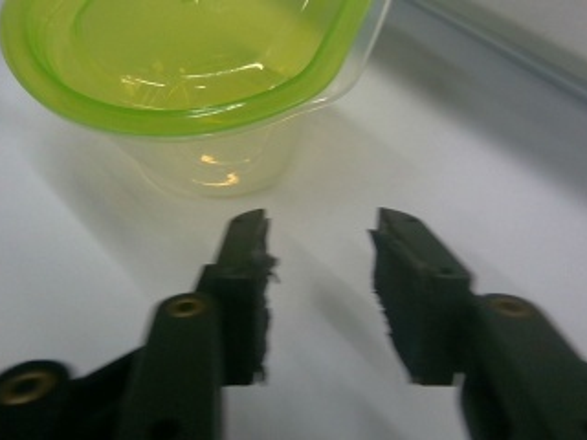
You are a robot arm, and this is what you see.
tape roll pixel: Not in view
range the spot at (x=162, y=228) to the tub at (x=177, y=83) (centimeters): 6.6
